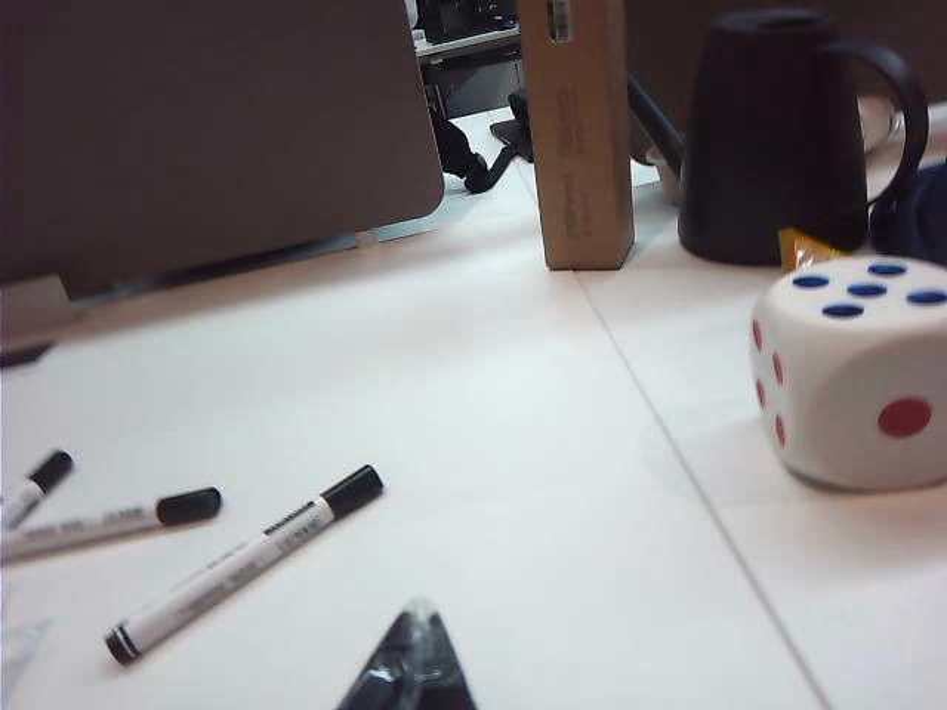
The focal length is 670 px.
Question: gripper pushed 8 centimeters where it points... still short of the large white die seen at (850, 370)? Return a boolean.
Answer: true

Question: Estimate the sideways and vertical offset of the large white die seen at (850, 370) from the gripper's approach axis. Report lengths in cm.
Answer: right: 15.4 centimeters; down: 6.7 centimeters

